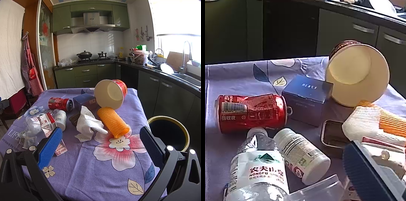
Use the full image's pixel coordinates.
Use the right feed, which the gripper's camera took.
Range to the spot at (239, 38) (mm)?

1937mm.

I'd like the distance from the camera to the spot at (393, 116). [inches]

16.2in.

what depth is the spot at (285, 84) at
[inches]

21.0in.

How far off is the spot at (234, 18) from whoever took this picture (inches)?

71.6in.

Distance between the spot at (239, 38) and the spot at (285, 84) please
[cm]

159.0cm.

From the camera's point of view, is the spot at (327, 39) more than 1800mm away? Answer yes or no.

No.

